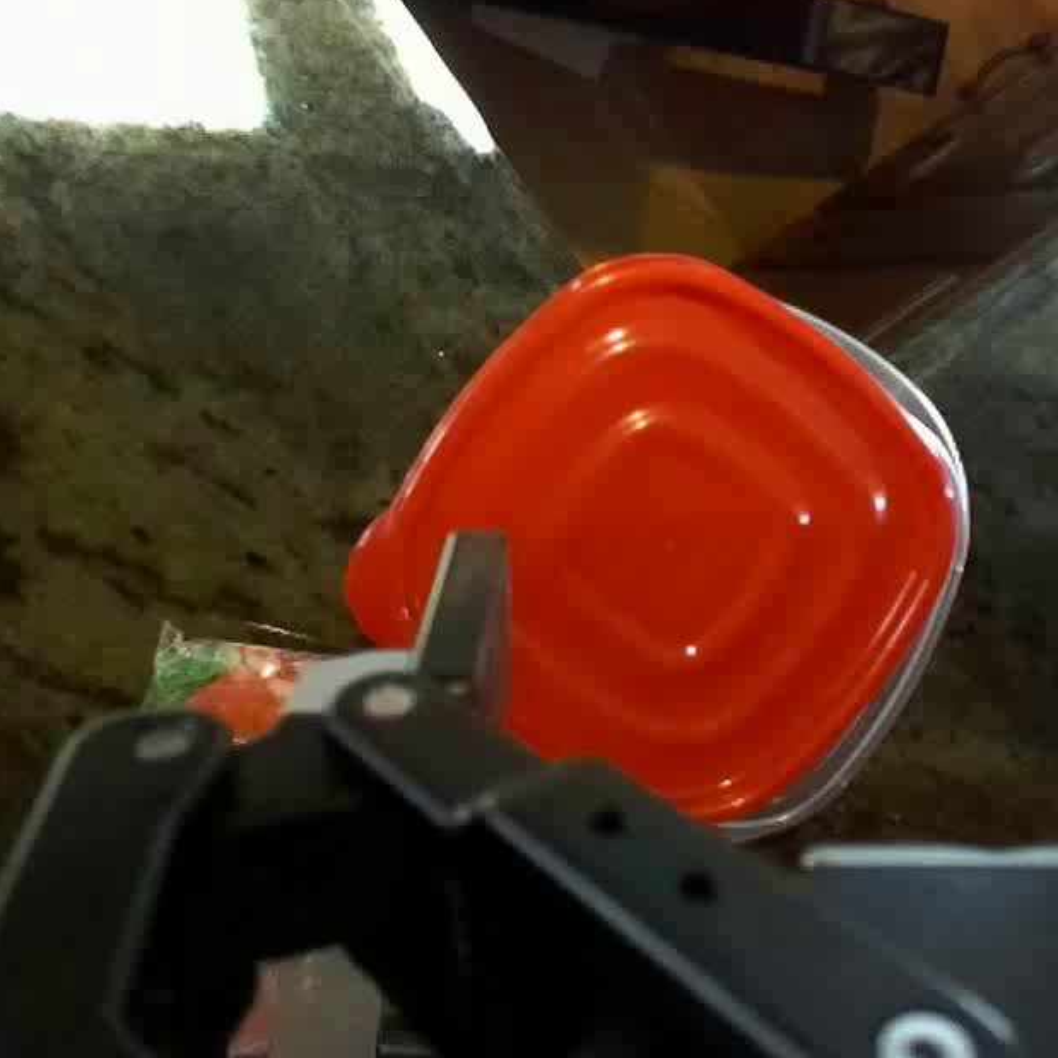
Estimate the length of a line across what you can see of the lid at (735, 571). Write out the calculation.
Real span ≈ 16.6 cm
Edge pixels: (464, 390), (911, 690)
Apparent span = sqrt((911 - 464)^2 + (690 - 390)^2) = 538 px
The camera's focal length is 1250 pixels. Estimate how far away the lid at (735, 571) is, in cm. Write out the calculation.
Depth = focal length * real span / apparent span = 1250 * 16.6 / 538 = 38.6 cm
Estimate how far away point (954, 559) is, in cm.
38.7
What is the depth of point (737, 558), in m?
0.39
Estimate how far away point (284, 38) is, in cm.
43.9
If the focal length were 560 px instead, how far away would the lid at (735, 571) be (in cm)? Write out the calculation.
Depth = focal length * real span / apparent span = 560 * 16.6 / 538 = 17.3 cm
